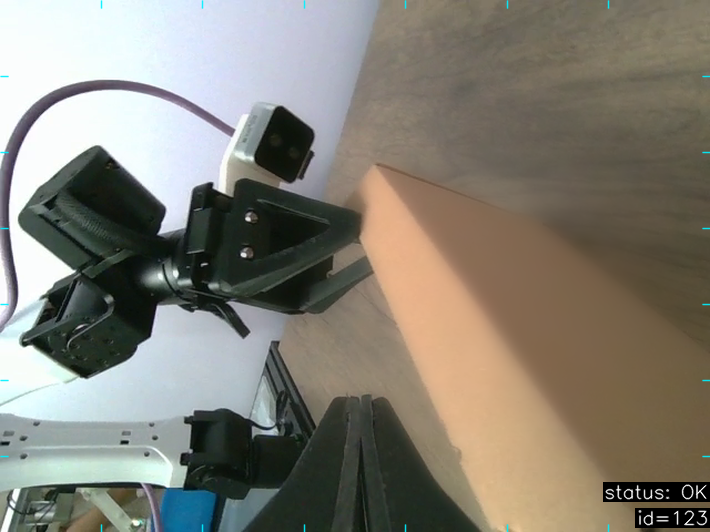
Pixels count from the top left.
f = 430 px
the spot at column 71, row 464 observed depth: 17.0 inches
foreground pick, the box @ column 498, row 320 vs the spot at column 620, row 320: the box @ column 498, row 320
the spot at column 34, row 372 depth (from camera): 13.3 inches
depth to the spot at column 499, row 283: 6.2 inches
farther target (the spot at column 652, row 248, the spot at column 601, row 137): the spot at column 601, row 137
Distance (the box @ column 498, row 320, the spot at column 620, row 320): 3.0 inches
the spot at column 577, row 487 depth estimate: 3.6 inches
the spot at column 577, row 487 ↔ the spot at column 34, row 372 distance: 15.4 inches
